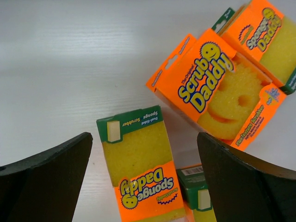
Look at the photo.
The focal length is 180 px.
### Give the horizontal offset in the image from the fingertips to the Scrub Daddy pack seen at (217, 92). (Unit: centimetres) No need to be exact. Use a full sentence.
Seen from the wrist camera, the Scrub Daddy pack seen at (217, 92) is offset from the fingertips by 9 cm right.

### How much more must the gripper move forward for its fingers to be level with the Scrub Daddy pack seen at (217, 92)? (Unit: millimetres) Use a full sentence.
Only counting the approach direction, the Scrub Daddy pack seen at (217, 92) is forward of the fingertip plane by 83 mm.

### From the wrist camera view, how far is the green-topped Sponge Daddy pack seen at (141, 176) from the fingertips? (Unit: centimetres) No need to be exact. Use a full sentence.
The straight-line distance between the gripper tips and the green-topped Sponge Daddy pack seen at (141, 176) is 6 cm.

